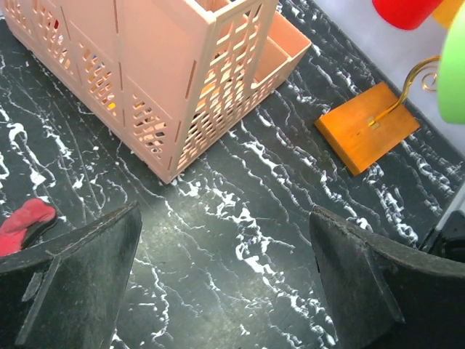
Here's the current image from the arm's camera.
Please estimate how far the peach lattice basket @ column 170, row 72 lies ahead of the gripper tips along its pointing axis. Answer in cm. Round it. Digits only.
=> 12
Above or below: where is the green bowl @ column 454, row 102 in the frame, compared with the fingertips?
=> Above.
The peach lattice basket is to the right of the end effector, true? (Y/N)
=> N.
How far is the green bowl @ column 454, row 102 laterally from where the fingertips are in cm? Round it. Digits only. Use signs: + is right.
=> +15
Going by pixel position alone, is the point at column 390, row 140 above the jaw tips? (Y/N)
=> Y.
